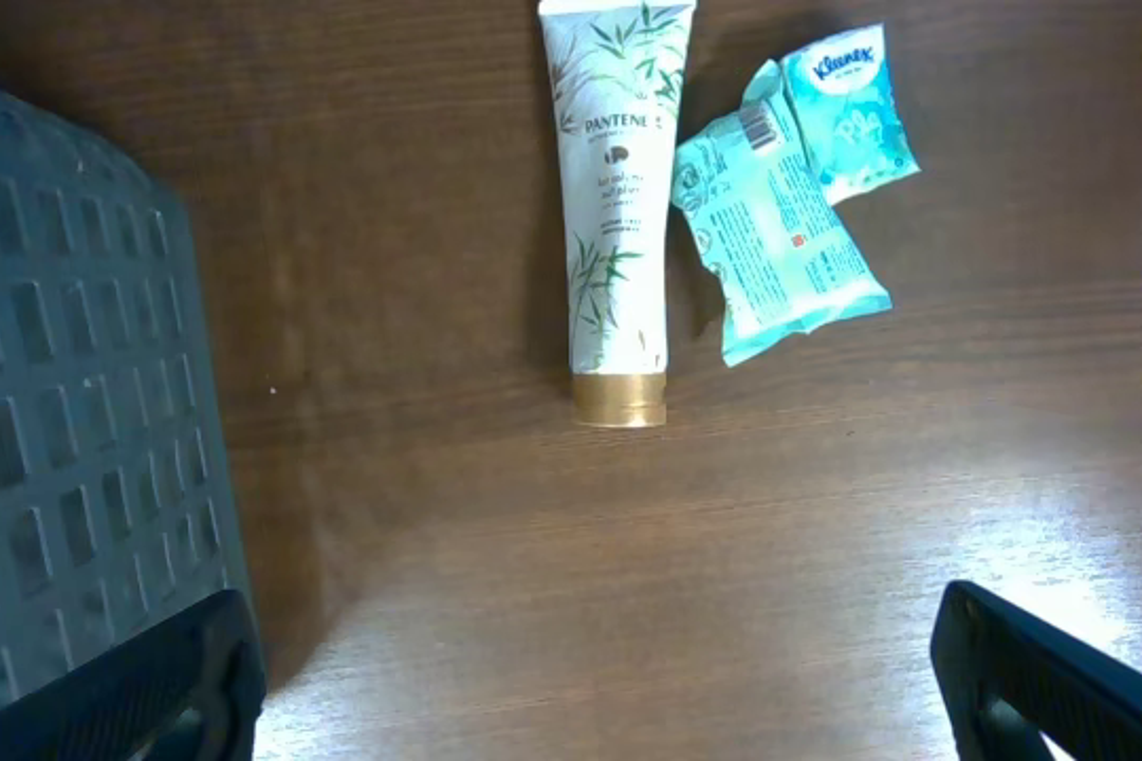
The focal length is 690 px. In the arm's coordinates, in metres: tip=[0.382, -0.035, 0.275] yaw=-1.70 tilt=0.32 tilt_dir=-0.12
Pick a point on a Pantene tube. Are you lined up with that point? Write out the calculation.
Pantene tube: pixel (614, 39)
Going straight down, the gripper lands at: (599, 386)
Offset right in the image ≈ 0.005 m
Offset up in the image ≈ 0.165 m
Image right, in the arm's axes = (cos(yaw), sin(yaw)) = (cos(-1.70), sin(-1.70)) = (-0.129, -0.992)
Image up, in the arm's axes = (-sin(yaw), cos(yaw)) = (0.992, -0.129)
Move = offset right · image right + offset up · image up = 0.005 · (-0.129, -0.992) + 0.165 · (0.992, -0.129) = (0.163, -0.026) m
Target = tip + move = (0.382, -0.035) + (0.163, -0.026) = (0.545, -0.061) m
Length of the move = √(0.163² + (-0.026)²) = 0.165 m
Lined up (within 0.02 m)? 0.165 ≥ 0.02, so no
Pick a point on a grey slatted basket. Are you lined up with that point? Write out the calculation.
Grey slatted basket: pixel (79, 514)
Going straight down, the gripper lands at: (599, 386)
Offset right in the image ≈ -0.185 m
Offset up in the image ≈ -0.035 m
Image right, in the arm's axes = (cos(yaw), sin(yaw)) = (cos(-1.70), sin(-1.70)) = (-0.129, -0.992)
Image up, in the arm's axes = (-sin(yaw), cos(yaw)) = (0.992, -0.129)
Move = offset right · image right + offset up · image up = -0.185 · (-0.129, -0.992) + (-0.035) · (0.992, -0.129) = (-0.011, 0.188) m
Target = tip + move = (0.382, -0.035) + (-0.011, 0.188) = (0.371, 0.153) m
Length of the move = √((-0.011)² + 0.188²) = 0.188 m
Lined up (within 0.02 m)? 0.188 ≥ 0.02, so no
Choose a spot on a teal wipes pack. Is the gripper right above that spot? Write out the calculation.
Teal wipes pack: pixel (779, 252)
Going straight down, the gripper lands at: (599, 386)
Offset right in the image ≈ 0.084 m
Offset up in the image ≈ 0.064 m
Image right, in the arm's axes = (cos(yaw), sin(yaw)) = (cos(-1.70), sin(-1.70)) = (-0.129, -0.992)
Image up, in the arm's axes = (-sin(yaw), cos(yaw)) = (0.992, -0.129)
Move = offset right · image right + offset up · image up = 0.084 · (-0.129, -0.992) + 0.064 · (0.992, -0.129) = (0.053, -0.092) m
Target = tip + move = (0.382, -0.035) + (0.053, -0.092) = (0.435, -0.127) m
Length of the move = √(0.053² + (-0.092)²) = 0.106 m
Lined up (within 0.02 m)? 0.106 ≥ 0.02, so no
